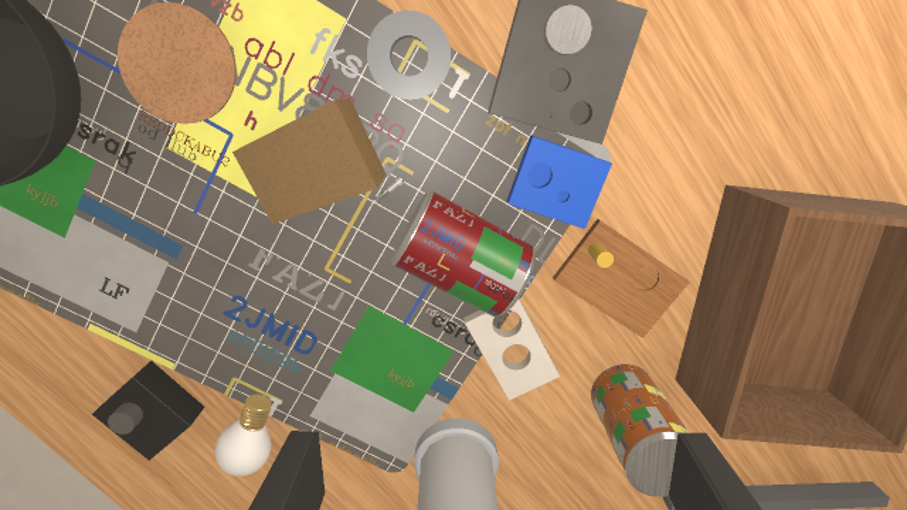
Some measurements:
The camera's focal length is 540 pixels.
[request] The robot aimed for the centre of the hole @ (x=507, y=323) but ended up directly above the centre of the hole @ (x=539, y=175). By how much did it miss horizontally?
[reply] 15 cm
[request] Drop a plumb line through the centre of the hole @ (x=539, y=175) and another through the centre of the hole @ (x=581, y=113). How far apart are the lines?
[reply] 6 cm
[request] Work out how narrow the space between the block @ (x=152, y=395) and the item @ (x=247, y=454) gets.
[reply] 3 cm
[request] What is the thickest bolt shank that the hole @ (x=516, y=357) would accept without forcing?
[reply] 3 cm
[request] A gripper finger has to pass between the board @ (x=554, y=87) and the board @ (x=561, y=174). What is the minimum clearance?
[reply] 1 cm
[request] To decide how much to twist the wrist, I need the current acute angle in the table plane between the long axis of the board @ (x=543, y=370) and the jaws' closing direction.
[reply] 62 deg
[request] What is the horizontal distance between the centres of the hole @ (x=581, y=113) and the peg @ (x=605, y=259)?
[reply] 13 cm
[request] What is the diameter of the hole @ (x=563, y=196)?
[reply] 1 cm
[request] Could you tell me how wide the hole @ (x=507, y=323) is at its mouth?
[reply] 3 cm
